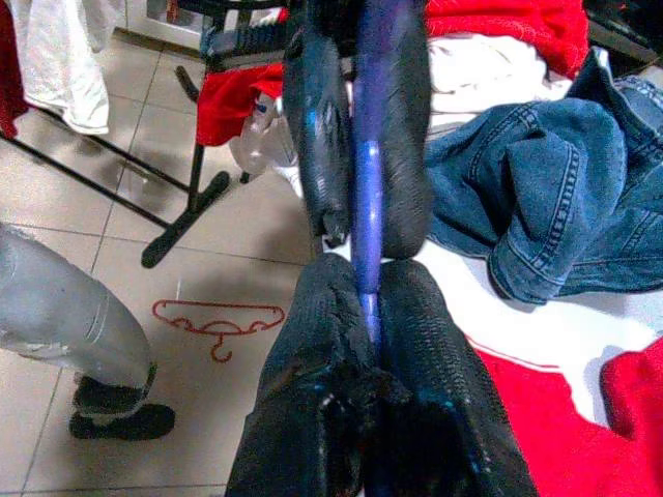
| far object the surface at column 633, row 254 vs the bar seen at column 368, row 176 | the surface at column 633, row 254 |
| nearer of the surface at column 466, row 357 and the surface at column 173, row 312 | the surface at column 466, row 357 |
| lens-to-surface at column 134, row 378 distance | 0.52 m |
